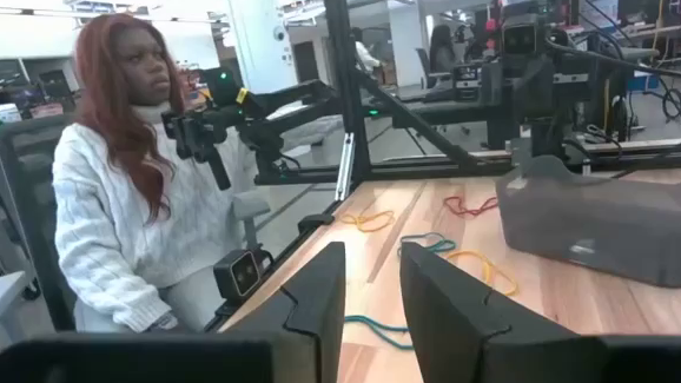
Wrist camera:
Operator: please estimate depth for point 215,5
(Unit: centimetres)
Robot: approximately 415.1 centimetres
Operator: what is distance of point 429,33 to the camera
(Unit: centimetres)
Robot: approximately 357.6 centimetres
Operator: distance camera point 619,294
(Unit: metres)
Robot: approximately 0.362 metres
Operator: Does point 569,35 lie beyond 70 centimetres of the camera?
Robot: no
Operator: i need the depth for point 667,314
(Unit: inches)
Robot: approximately 12.9 inches
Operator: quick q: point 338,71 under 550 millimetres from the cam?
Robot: no
